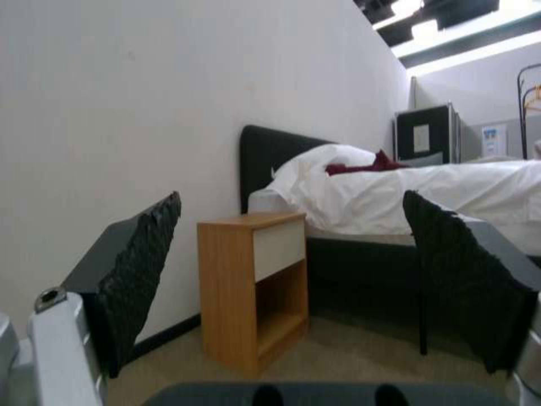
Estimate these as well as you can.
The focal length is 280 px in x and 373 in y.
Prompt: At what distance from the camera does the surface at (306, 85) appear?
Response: It's about 2.26m away.

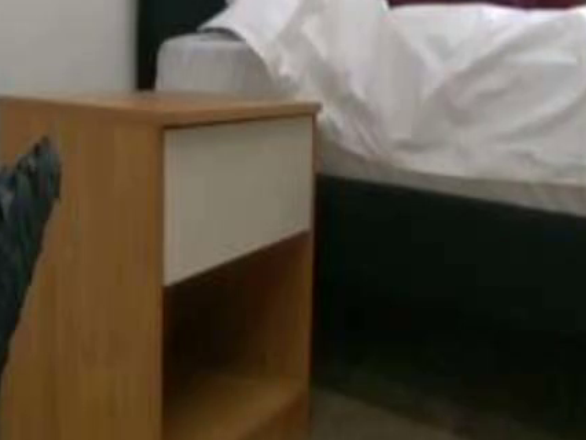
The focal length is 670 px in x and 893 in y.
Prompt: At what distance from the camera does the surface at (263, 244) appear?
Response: It's about 1.00m away.

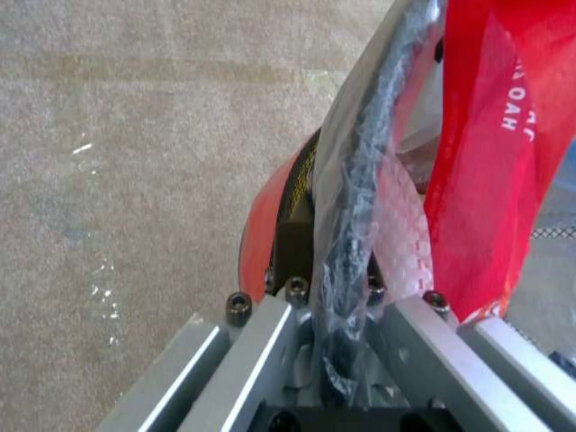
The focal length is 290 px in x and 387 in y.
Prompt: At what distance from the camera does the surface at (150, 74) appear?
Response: It's about 0.52m away.

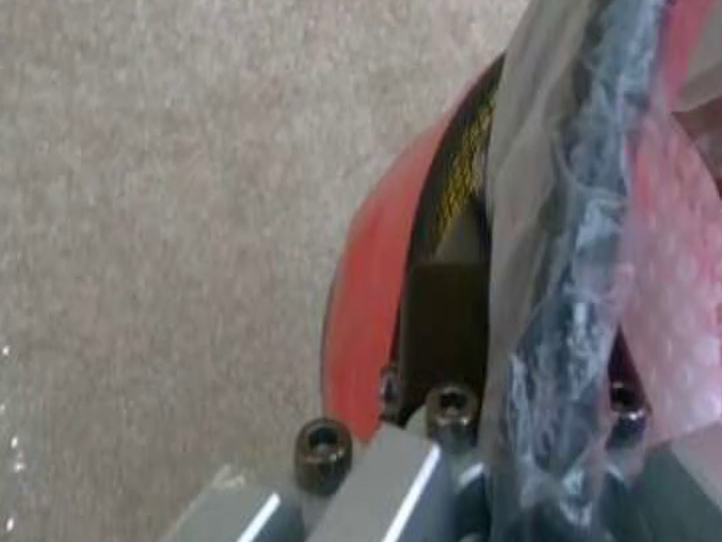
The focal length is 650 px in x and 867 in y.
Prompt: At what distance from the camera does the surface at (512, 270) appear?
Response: It's about 0.09m away.

